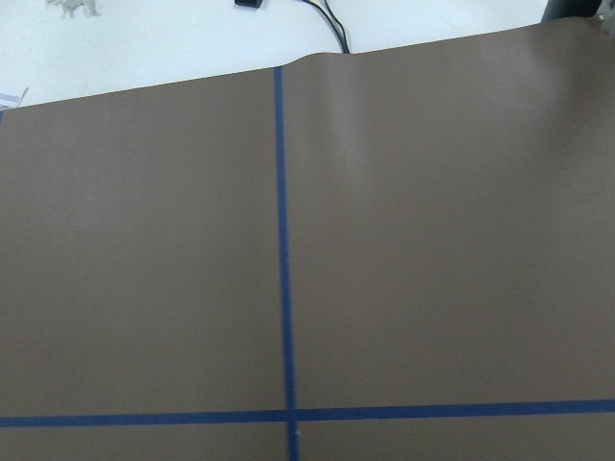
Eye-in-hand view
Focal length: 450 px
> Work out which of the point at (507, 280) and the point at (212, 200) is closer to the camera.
the point at (507, 280)
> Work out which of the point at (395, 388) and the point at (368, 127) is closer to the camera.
the point at (395, 388)
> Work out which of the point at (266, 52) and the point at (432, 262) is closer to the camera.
the point at (432, 262)
